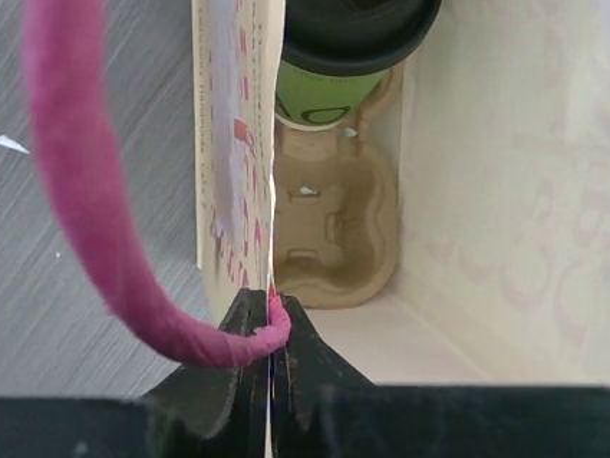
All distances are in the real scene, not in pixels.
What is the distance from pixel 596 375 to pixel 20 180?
0.329 meters

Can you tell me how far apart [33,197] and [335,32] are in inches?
9.25

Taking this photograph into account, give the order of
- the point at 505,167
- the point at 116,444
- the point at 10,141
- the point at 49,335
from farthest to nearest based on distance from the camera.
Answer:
the point at 49,335 → the point at 10,141 → the point at 505,167 → the point at 116,444

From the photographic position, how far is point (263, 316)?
12.0 centimetres

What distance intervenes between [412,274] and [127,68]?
0.215 m

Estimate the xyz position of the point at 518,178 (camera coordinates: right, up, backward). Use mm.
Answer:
(93, 22, -249)

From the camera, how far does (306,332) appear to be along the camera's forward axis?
0.359 feet

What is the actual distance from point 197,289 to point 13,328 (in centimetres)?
12.6

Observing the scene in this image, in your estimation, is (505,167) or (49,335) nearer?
(505,167)

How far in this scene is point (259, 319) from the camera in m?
0.118

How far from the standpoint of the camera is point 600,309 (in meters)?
0.207

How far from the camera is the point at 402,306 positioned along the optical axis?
13.35 inches

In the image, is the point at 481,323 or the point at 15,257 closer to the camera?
the point at 481,323

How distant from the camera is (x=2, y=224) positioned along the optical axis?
353mm

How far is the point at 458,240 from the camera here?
294 mm

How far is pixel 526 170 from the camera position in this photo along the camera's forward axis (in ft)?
0.804

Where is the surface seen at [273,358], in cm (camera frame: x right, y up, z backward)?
(-0.6, -2.3, -10.0)

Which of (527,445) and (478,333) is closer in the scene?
(527,445)

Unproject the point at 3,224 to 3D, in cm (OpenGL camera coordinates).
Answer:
(-19.4, 0.3, -35.3)

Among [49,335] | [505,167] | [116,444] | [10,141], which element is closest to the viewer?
[116,444]

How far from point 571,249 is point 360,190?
0.149 meters

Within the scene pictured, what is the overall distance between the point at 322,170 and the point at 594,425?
0.319 meters

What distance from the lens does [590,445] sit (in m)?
0.033
